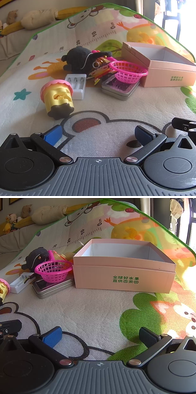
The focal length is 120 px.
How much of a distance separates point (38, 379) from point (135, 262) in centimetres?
20.1

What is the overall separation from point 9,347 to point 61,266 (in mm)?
221

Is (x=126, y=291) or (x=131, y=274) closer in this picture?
(x=131, y=274)

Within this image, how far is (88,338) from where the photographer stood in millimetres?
144

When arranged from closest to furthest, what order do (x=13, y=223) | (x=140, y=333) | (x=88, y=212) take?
(x=140, y=333) < (x=88, y=212) < (x=13, y=223)

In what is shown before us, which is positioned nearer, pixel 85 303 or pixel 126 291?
pixel 85 303

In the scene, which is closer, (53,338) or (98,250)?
(53,338)

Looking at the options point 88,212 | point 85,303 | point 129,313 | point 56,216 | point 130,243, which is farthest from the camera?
point 56,216

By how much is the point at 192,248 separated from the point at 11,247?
3.612 metres

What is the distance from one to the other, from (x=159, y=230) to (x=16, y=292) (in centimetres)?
51.4

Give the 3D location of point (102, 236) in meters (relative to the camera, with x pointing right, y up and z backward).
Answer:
(0.020, 0.255, -0.459)

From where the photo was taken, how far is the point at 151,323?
160 mm

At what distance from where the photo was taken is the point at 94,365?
0.170 feet

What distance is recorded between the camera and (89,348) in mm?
132

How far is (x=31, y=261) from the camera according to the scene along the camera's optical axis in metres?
0.269

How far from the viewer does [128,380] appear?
0.039 metres

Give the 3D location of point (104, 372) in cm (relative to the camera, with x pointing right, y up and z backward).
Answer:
(0.3, -3.5, -4.6)

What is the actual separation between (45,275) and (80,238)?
40.4 cm

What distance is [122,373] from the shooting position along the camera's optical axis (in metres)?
0.045

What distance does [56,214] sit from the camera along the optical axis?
34.54 inches

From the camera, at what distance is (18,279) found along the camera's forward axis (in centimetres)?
26.2

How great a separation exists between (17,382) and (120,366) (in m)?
0.052

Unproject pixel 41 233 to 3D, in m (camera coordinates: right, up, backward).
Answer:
(-0.413, 0.455, -0.705)
